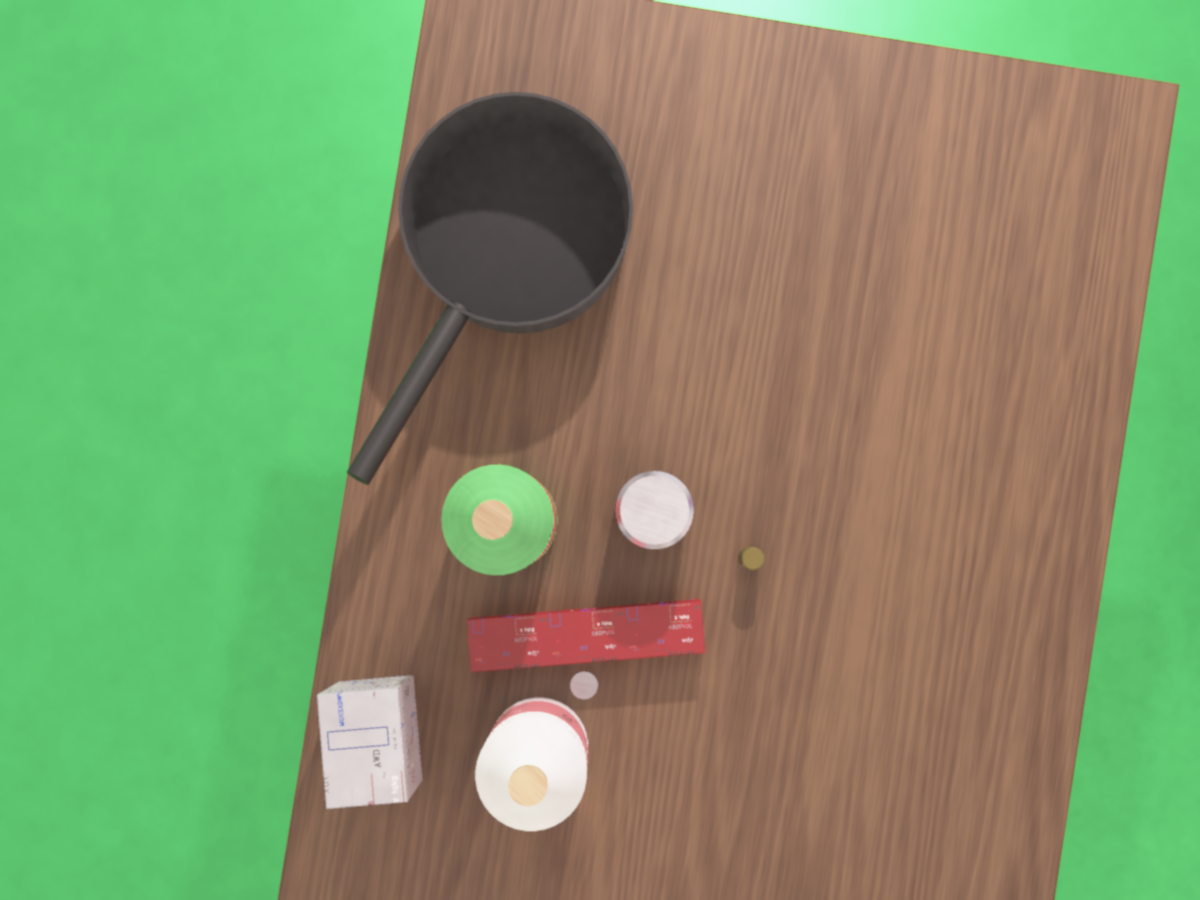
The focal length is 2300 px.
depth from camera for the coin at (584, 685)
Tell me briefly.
About 2.05 meters.
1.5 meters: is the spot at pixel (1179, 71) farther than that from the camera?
Yep
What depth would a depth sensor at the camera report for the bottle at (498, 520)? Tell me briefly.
Estimated at 1.75 meters.
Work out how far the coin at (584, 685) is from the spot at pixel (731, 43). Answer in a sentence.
It's about 0.59 meters.
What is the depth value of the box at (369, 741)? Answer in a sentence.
I'd estimate 1.89 meters.
